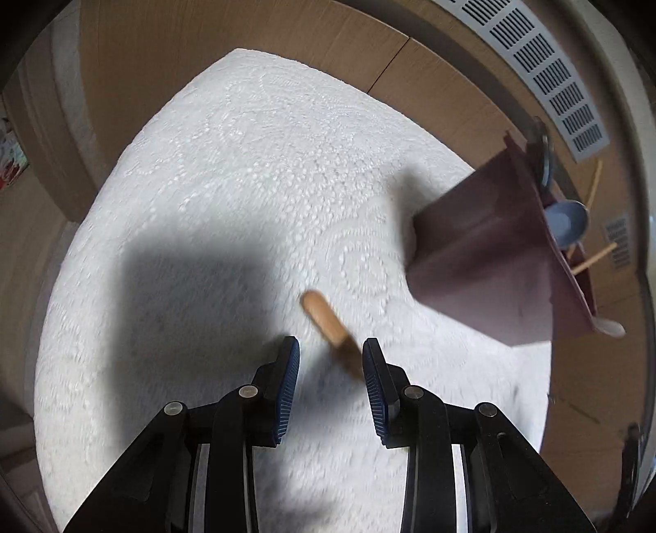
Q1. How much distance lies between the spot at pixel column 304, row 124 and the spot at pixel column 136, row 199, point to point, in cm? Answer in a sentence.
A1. The Euclidean distance from the spot at pixel column 304, row 124 to the spot at pixel column 136, row 199 measures 13.4 cm.

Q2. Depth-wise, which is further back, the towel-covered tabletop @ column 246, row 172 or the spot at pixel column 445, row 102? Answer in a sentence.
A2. In terms of distance to the camera, between the towel-covered tabletop @ column 246, row 172 and the spot at pixel column 445, row 102 the larger belongs to the spot at pixel column 445, row 102.

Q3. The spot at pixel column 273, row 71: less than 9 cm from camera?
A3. Nope

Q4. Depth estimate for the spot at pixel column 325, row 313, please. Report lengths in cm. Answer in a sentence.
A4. The spot at pixel column 325, row 313 lies at roughly 13.3 cm from the camera.

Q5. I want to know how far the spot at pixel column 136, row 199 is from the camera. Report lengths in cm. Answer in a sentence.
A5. Seen from the camera, the spot at pixel column 136, row 199 lies at a depth of 10.5 cm.

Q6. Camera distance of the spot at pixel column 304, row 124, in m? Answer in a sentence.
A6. In this image, the depth of the spot at pixel column 304, row 124 is roughly 0.171 m.

